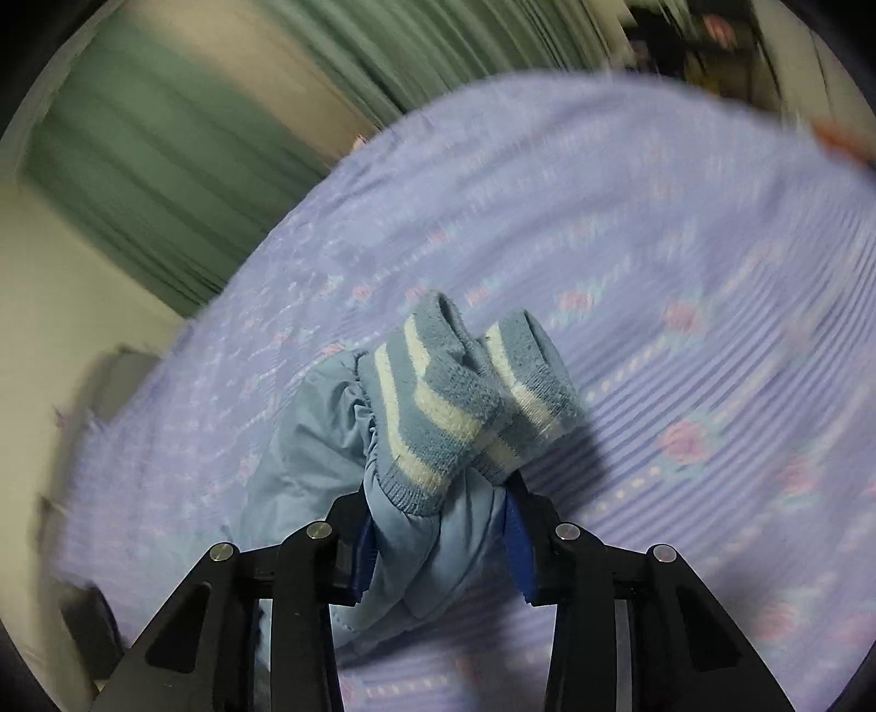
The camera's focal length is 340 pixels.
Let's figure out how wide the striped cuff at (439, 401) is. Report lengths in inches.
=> Around 1.6in.
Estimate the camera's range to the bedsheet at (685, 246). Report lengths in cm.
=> Around 14.5cm.
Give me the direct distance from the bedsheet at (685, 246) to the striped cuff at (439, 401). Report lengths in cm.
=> Around 17.3cm.
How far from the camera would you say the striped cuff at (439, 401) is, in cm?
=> Around 8.0cm.
